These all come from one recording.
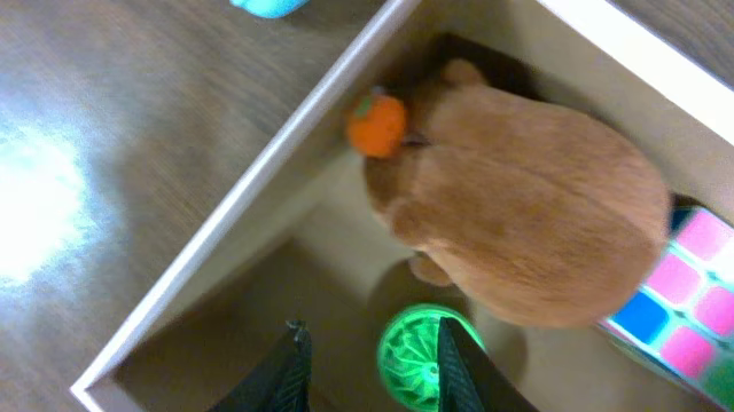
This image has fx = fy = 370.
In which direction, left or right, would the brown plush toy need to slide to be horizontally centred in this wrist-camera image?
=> left
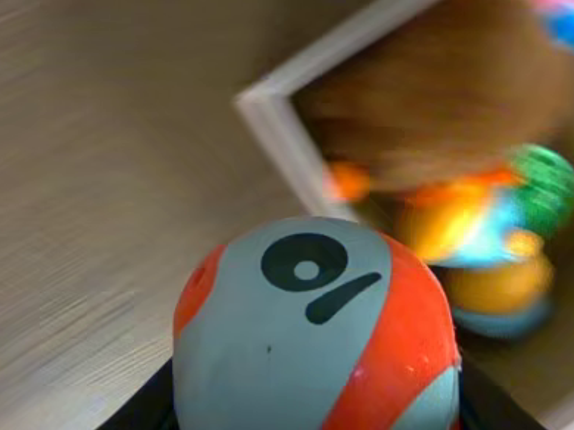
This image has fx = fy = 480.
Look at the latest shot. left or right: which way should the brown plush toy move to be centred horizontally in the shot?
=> left
